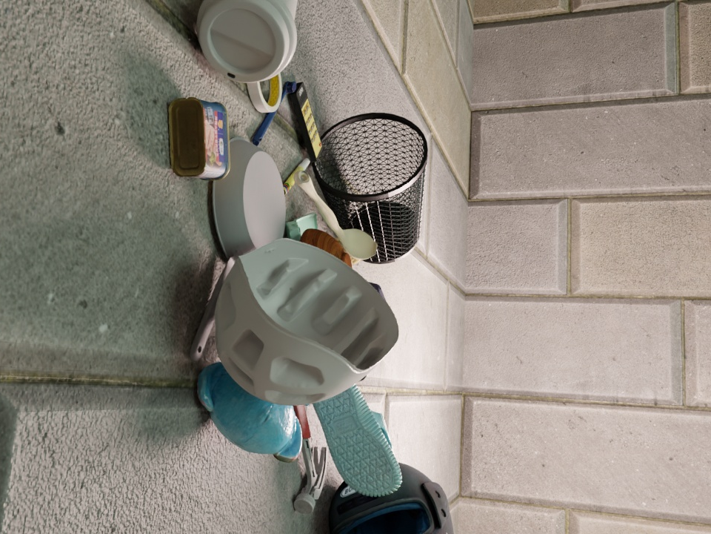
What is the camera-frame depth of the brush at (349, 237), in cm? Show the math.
Opposite edges: (293, 176), (373, 256)
Real span across the view ≈ 20.2 cm
Apparent span = √((373 - 293)² + (256 - 176)²) = 113 px
Focal length ≈ 680 px
Depth = focal length · real span / apparent span = 680 · 20.2 / 113 = 121.6 cm
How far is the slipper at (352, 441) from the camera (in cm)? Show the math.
Opposite edges: (341, 392), (380, 496)
Real span across the view ≈ 20.9 cm
Apparent span = √((380 - 341)² + (496 - 392)²) = 111 px
Depth = focal length · real span / apparent span = 680 · 20.9 / 111 = 128.0 cm
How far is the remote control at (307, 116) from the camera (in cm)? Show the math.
Opposite edges: (294, 84), (317, 158)
Real span across the view ≈ 14.0 cm
Apparent span = √((317 - 294)² + (158 - 84)²) = 77 px
Depth = focal length · real span / apparent span = 680 · 14.0 / 77 = 123.6 cm
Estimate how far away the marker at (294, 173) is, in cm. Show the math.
Opposite edges: (309, 158), (283, 190)
Real span across the view ≈ 7.1 cm
Apparent span = √((309 - 283)² + (190 - 158)²) = 41 px
Depth = focal length · real span / apparent span = 680 · 7.1 / 41 = 117.8 cm
